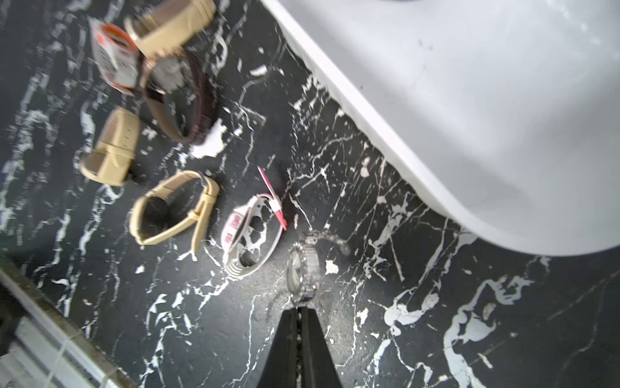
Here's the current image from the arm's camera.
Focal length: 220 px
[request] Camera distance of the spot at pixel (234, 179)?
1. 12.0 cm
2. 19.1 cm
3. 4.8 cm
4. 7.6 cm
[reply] 2
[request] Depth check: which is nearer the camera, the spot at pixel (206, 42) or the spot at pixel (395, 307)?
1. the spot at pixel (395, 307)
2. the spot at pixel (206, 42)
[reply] 1
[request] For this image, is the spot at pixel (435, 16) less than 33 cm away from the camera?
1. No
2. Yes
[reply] 2
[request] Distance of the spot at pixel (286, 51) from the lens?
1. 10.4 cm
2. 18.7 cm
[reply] 2
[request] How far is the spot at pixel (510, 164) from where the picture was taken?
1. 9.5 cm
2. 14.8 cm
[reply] 2
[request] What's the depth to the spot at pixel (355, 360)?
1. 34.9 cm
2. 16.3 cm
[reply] 2
